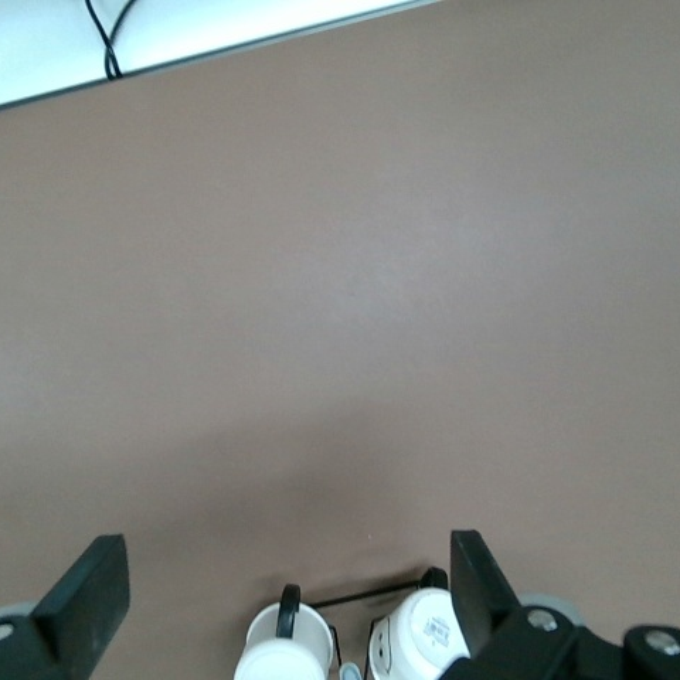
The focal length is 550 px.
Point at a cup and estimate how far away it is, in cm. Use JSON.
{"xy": [289, 638], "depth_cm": 52.1}
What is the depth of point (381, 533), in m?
0.649
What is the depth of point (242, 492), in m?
0.652
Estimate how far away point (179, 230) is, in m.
0.648
